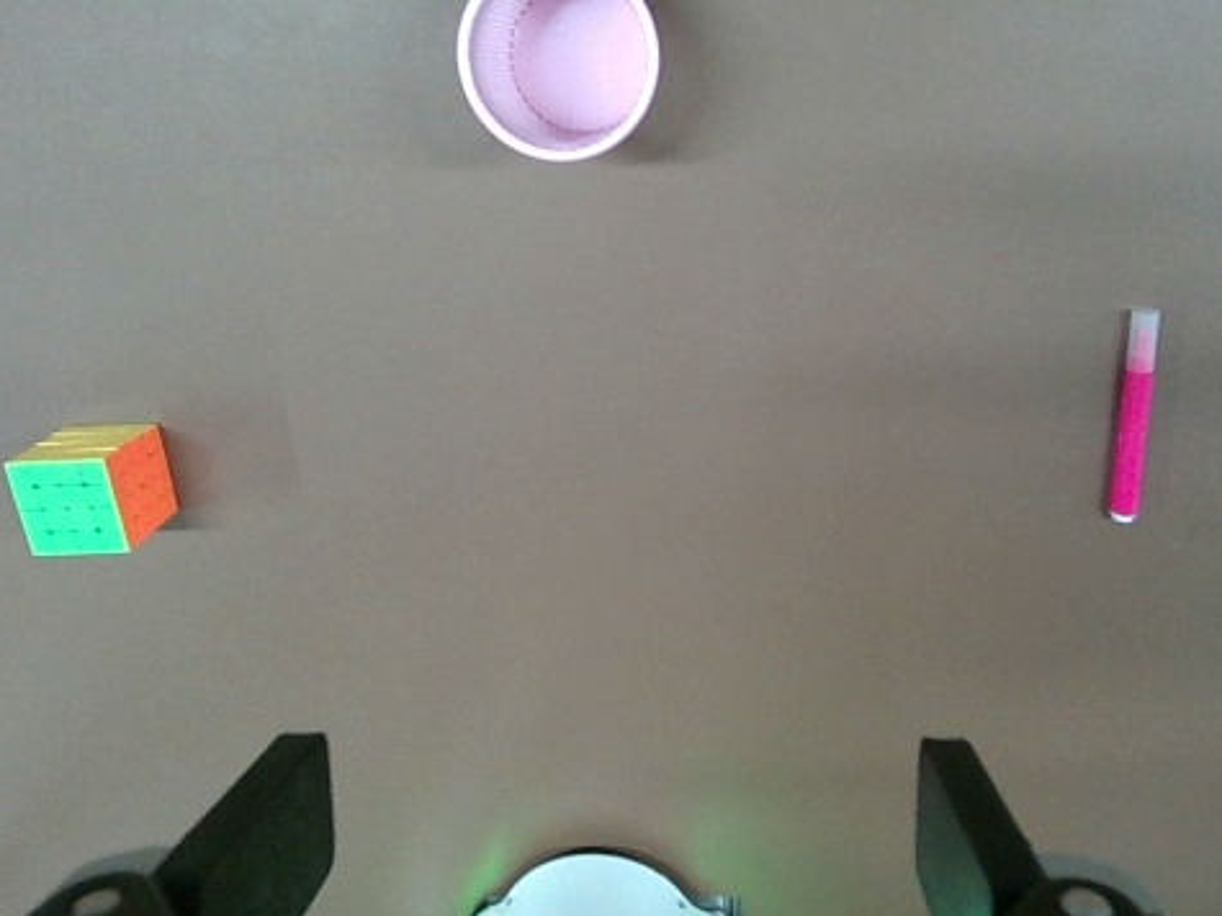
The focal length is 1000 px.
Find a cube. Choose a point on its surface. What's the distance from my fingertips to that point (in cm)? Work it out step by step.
Where the fingertips would meet: at (623, 799), depth: about 16.4 cm
Cube: at (93, 490), depth: about 56.5 cm
Ahead = object depth - fingertip depth = 56.5 - 16.4 = 40.1 cm
Right of the fingertips: about -32.7 cm
Down from the fingertips: about -2.4 cm
Straight-line distance = sqrt(ahead^2 + right^2 + down^2) = sqrt(40.1^2 + (-32.7)^2 + (-2.4)^2) = 51.8 cm
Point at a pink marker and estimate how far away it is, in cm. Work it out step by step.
Location: (1146, 320)
Edge pixels: (1122, 521), (1145, 309)
Span in the image = sqrt((1145 - 1122)^2 + (521 - 309)^2) = 213 px
Actual span: about 13.0 cm
Depth = focal length * actual span / span in the image = 1000 * 13.0 / 213 = 61.0 cm
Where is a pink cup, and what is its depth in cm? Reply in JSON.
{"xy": [556, 39], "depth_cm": 51.9}
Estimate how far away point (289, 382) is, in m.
0.60
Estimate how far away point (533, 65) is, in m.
0.52
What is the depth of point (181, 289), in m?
0.58
